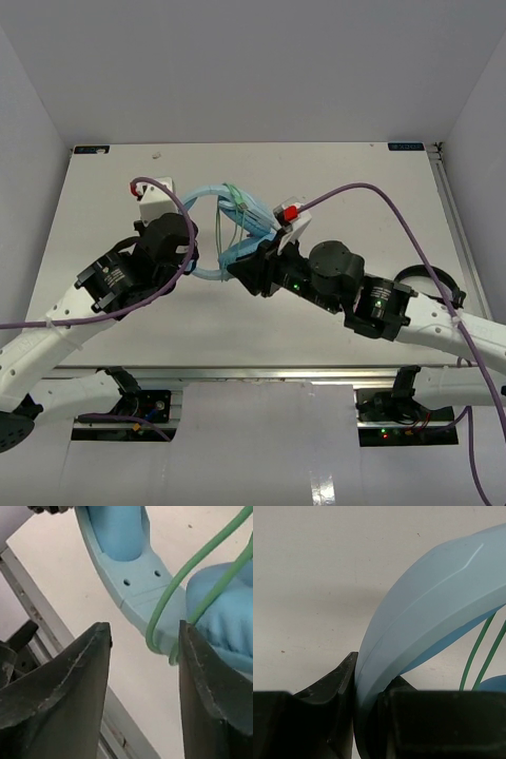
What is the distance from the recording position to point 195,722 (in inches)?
3.51

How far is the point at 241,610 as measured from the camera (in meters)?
0.13

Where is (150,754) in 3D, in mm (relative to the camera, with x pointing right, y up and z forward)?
(26, -125, 460)

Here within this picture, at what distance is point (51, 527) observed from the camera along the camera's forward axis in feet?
2.20

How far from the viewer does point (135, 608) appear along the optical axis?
20.8cm

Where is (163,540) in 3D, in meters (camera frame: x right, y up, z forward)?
(0.049, 0.121, 0.555)

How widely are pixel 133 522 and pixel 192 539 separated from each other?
1.055 ft

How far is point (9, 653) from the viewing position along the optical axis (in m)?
0.46

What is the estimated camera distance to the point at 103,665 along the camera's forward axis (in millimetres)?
138

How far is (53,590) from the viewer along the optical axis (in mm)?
615

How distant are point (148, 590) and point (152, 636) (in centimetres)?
3.2

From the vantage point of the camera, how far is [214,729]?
0.213 ft

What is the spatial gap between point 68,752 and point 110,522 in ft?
0.51

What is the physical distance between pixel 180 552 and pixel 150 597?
0.34 metres

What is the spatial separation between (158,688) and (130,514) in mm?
286

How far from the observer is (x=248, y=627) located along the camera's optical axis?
0.425 ft

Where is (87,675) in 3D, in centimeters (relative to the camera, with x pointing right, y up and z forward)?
(-0.9, -1.0, 10.9)

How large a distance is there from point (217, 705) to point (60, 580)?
1.817 ft

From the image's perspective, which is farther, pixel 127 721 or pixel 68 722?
pixel 127 721
